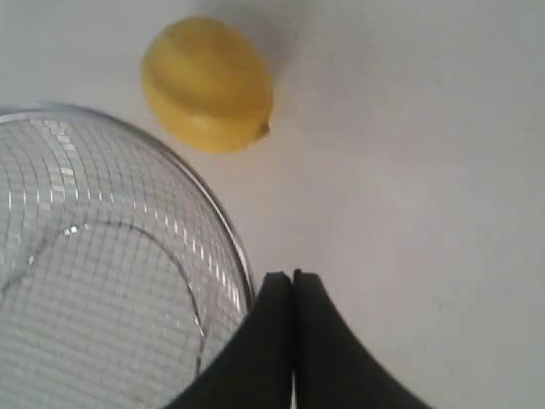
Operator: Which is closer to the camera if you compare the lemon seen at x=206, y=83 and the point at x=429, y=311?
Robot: the lemon seen at x=206, y=83
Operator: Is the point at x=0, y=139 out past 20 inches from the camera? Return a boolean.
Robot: false
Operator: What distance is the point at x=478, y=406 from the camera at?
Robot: 9 inches
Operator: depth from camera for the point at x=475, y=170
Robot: 9 inches
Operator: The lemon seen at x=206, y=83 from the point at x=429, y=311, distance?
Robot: 6 inches
